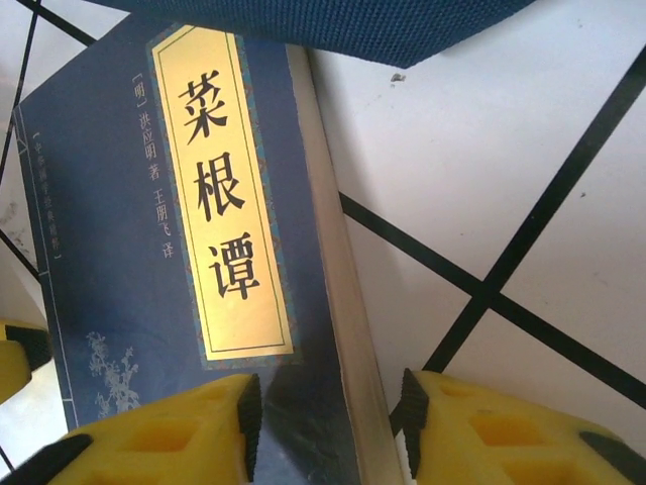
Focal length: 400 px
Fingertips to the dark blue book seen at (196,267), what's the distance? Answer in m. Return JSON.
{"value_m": 0.050}
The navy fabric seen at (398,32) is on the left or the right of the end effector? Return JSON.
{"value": "right"}
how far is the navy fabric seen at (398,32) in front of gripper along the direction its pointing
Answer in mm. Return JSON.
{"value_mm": 16}
